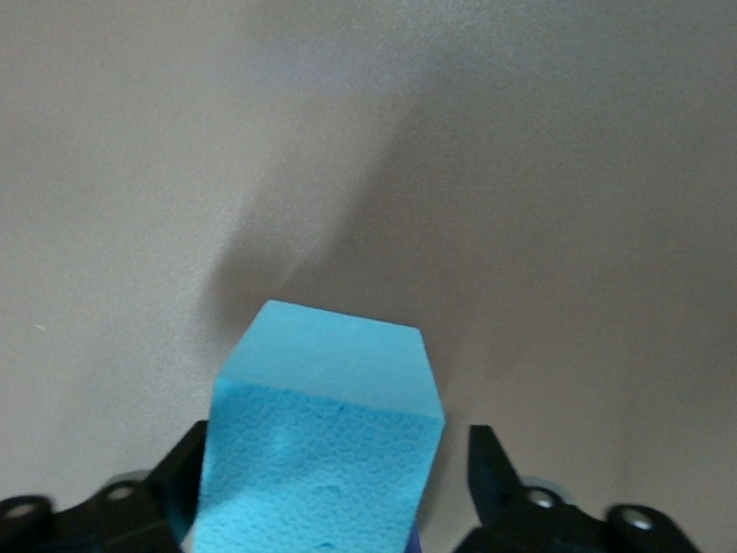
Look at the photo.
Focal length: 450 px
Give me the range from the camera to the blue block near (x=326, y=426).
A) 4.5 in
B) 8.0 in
A)

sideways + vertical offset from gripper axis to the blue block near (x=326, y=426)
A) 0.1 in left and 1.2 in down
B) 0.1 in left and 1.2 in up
B)

